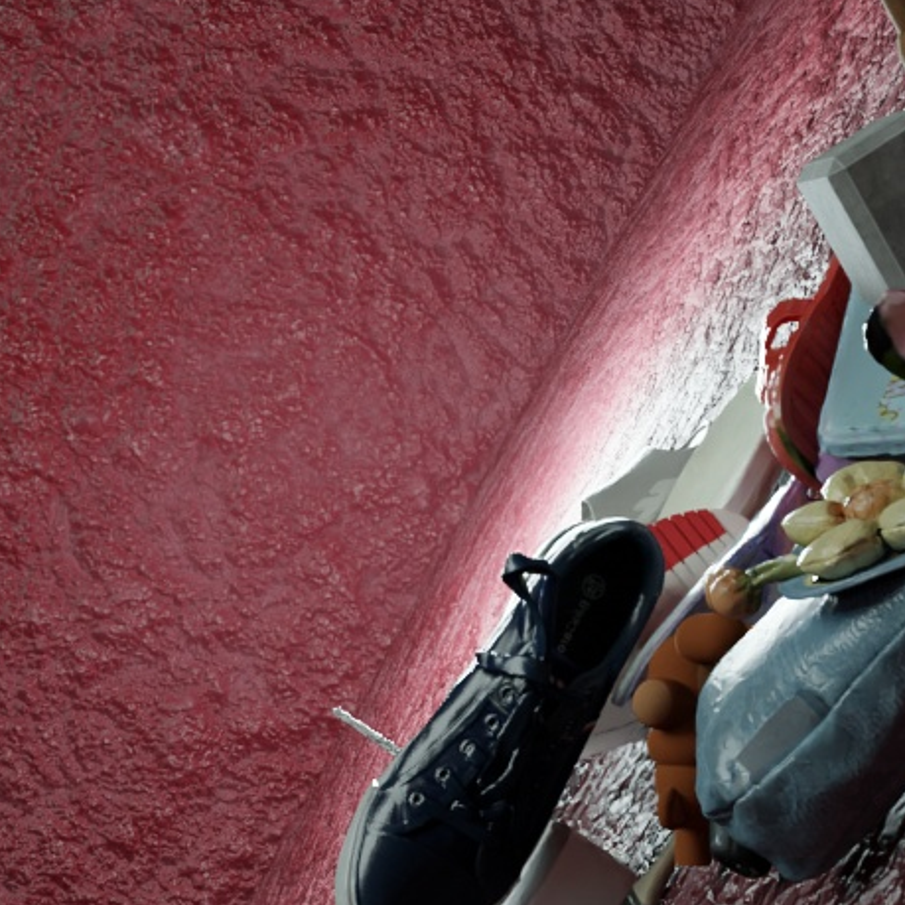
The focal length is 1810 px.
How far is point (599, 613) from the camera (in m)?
1.132
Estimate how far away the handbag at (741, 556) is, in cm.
102.5
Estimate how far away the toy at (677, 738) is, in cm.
93.1
